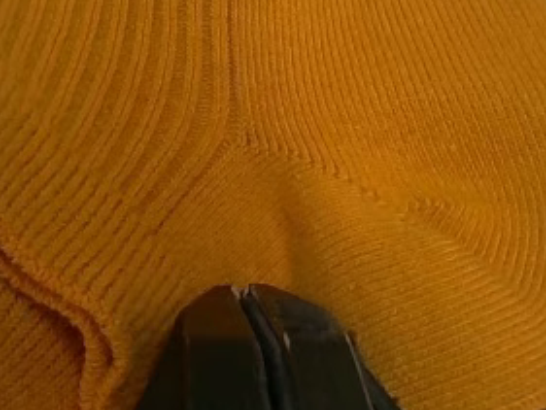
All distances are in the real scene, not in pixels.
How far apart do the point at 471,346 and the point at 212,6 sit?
0.195ft

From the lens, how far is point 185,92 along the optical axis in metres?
0.106

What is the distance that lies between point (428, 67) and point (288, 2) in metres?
0.023

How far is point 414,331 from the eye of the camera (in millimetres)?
96

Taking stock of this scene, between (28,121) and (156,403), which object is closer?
(156,403)

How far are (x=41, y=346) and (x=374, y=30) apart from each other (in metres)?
0.068

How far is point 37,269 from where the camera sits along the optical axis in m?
0.083

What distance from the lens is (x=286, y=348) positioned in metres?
0.074

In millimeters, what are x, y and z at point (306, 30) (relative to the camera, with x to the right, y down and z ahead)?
(5, -26, 117)

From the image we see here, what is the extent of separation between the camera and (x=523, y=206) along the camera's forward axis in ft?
0.346

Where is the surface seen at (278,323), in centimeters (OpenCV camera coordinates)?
(0.0, 1.2, 7.9)

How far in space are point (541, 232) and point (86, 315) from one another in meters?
0.059

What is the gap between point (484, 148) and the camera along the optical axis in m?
0.110

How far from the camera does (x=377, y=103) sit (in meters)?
0.114

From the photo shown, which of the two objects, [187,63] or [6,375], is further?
[187,63]

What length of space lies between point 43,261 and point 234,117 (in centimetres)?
3.7

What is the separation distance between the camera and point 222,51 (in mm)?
111

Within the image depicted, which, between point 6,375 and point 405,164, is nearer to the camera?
point 6,375

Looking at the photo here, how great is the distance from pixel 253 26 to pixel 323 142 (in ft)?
0.068

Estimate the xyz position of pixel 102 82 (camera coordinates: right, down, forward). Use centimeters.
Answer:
(-2.3, -1.6, 10.0)

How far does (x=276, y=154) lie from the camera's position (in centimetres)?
10.8
